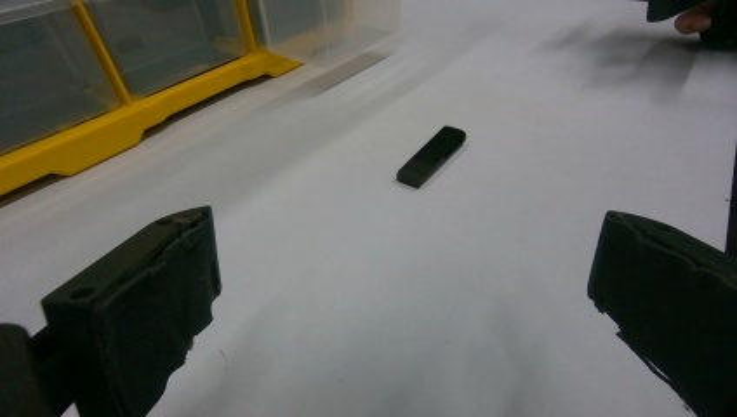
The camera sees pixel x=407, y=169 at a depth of 229 mm.
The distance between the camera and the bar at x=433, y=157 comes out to 238 mm.
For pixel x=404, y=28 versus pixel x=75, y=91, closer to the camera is pixel x=75, y=91.
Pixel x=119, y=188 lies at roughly 241 mm from the camera.
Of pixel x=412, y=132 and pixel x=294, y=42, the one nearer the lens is pixel x=412, y=132.
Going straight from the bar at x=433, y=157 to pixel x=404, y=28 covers 289 mm.
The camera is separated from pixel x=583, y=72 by 339 mm.
